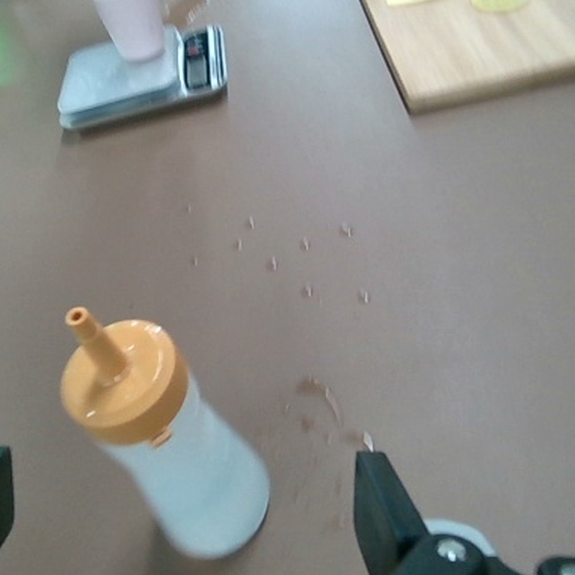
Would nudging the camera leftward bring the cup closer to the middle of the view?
yes
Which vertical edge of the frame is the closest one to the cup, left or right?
left
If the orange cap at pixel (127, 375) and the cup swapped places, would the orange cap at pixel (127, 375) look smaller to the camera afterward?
yes
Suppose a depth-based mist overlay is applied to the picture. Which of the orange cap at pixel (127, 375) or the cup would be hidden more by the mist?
the cup
